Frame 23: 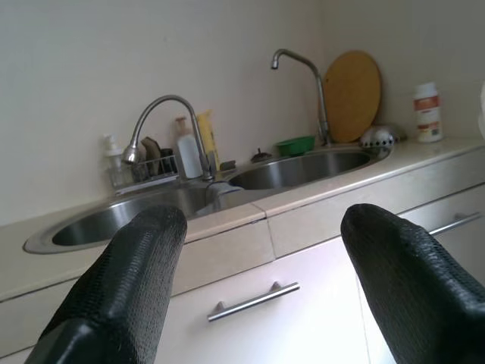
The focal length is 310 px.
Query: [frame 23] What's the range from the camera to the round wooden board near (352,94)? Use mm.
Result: 940
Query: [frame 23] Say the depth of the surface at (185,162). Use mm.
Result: 924
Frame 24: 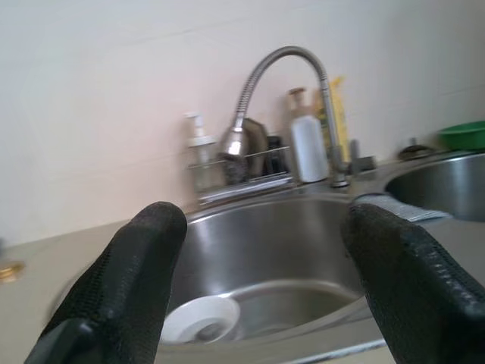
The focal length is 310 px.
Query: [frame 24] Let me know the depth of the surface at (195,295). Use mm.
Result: 513
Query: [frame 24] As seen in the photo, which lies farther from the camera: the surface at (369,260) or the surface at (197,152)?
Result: surface at (197,152)
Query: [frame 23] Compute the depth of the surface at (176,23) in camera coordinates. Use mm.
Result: 909
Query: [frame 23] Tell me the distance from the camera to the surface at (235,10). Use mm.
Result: 953
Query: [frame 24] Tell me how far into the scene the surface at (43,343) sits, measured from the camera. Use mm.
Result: 55
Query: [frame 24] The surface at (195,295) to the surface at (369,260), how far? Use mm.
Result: 473
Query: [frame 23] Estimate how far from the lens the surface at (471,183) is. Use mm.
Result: 602
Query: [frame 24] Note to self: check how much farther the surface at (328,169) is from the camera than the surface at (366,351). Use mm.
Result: 412
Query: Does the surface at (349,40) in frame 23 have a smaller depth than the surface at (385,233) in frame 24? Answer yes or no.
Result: no
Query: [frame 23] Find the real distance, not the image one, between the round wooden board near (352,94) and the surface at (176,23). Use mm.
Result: 570
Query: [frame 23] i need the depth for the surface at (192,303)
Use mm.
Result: 456
